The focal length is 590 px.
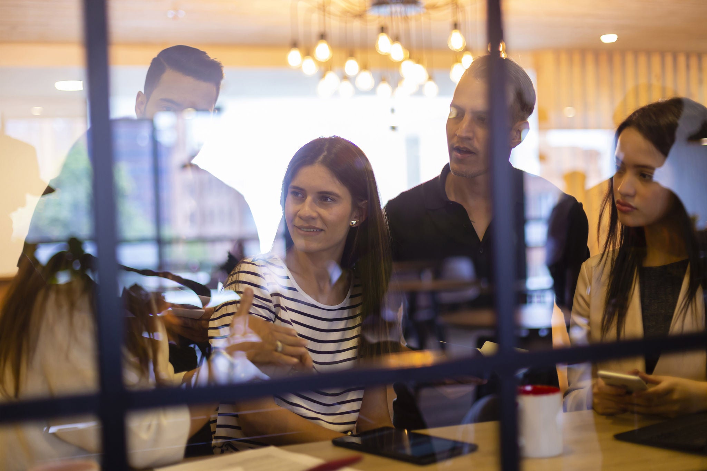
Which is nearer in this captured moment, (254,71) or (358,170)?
(358,170)

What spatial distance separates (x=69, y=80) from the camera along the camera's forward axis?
4.00 m

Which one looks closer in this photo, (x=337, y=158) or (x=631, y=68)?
(x=337, y=158)

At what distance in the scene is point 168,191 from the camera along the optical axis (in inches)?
108

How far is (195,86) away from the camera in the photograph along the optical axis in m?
1.52

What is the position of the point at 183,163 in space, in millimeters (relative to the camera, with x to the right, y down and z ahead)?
(-745, -317, 2600)

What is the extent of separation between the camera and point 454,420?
3.31 feet

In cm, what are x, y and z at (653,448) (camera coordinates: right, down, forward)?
(43, 30, 84)

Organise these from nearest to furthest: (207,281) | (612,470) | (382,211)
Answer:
(612,470) → (382,211) → (207,281)

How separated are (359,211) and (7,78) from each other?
397cm

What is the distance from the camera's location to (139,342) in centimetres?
86

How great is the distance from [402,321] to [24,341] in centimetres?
75

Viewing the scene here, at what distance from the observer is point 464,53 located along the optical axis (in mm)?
4527

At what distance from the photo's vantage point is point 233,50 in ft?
14.4

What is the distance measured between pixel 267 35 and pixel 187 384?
4.13 metres

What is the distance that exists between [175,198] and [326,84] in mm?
1942

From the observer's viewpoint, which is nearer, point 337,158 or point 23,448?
point 23,448

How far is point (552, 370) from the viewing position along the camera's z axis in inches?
44.0

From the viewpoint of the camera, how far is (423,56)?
4715mm

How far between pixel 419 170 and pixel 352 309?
3.60 metres

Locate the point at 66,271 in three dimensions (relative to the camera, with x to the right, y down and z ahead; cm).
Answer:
(-40, 5, 83)

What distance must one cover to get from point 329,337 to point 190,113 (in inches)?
33.0

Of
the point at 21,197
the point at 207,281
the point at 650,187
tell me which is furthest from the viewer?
the point at 21,197
